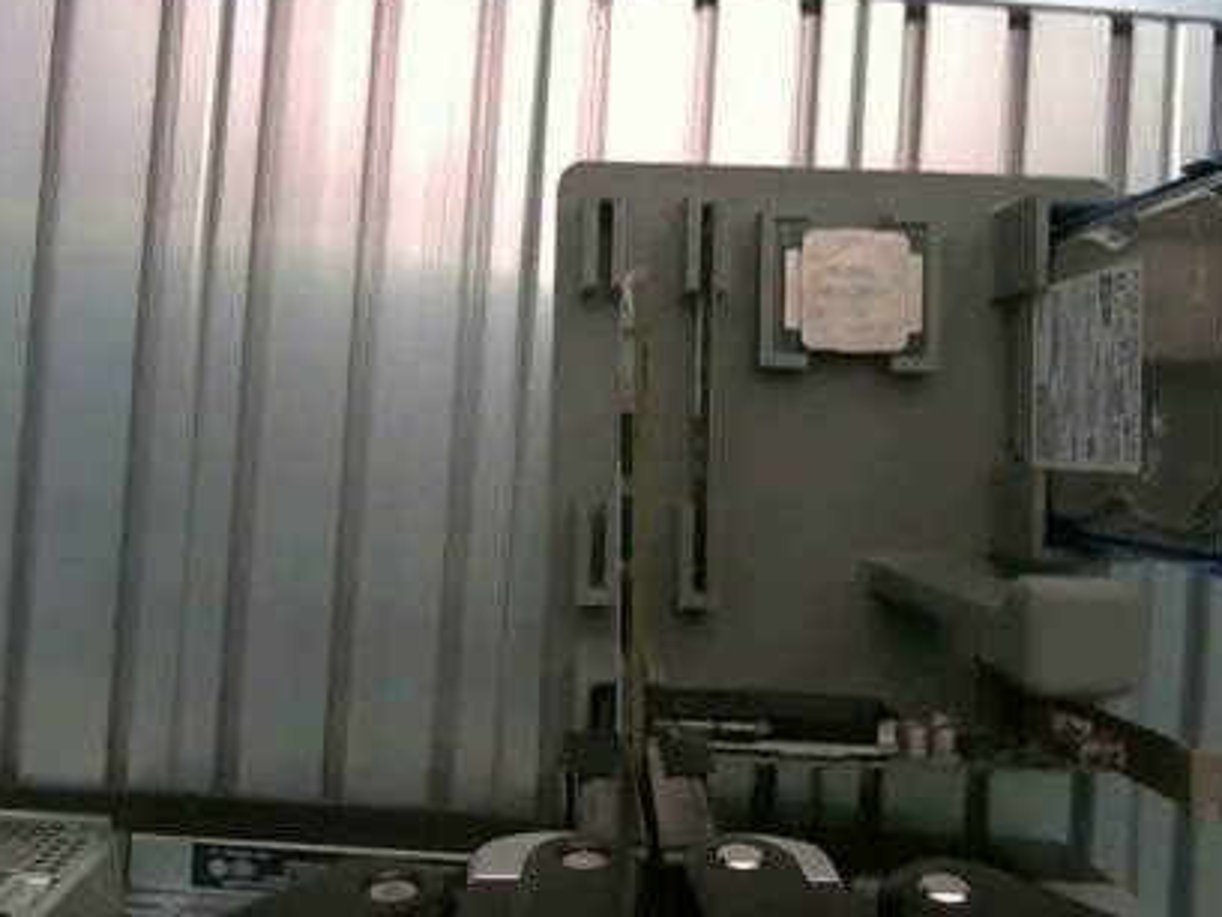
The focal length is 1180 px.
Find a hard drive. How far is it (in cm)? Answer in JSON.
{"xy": [1184, 358], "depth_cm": 31.6}
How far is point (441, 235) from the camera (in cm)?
44.1
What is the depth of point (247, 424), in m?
0.44
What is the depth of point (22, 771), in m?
0.43
